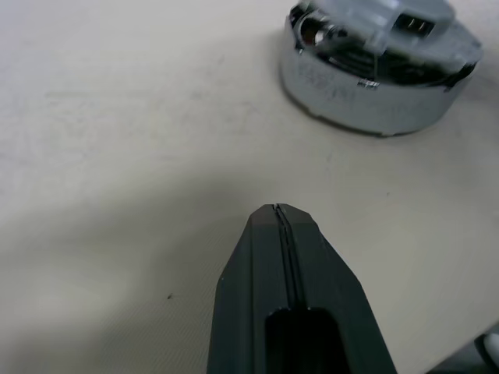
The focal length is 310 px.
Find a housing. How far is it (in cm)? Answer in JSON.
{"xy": [374, 93], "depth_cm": 12.9}
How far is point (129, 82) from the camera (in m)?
0.156
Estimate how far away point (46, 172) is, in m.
0.116
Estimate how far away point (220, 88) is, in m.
0.158
